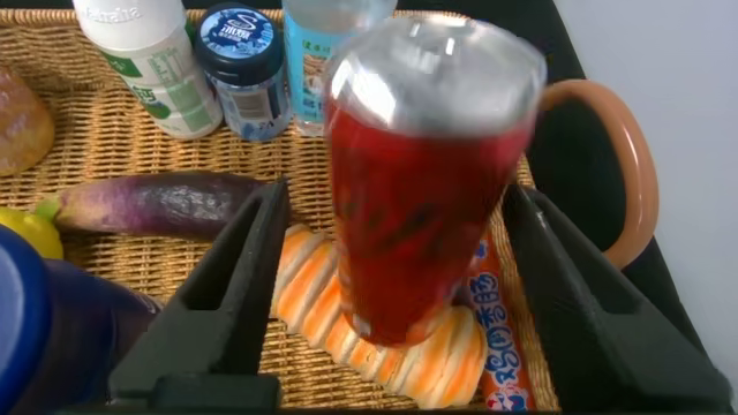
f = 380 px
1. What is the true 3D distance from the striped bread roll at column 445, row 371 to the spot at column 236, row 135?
Approximately 219 mm
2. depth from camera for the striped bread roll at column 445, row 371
Approximately 199 mm
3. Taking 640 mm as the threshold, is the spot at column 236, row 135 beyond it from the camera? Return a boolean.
False
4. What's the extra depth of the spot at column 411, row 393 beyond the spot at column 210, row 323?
Approximately 130 mm
